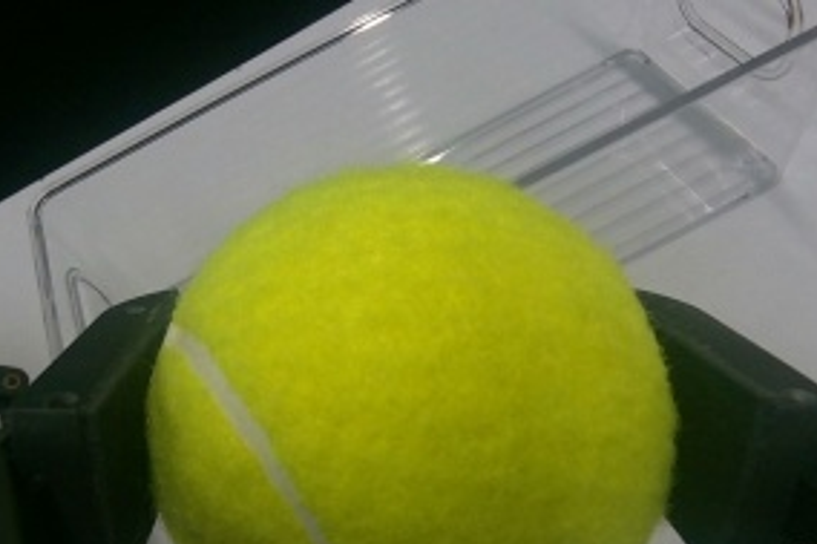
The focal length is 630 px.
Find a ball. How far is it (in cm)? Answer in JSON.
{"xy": [412, 415], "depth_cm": 6.4}
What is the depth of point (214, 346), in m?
0.071
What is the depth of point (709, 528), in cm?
7.8
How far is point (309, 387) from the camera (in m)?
0.065
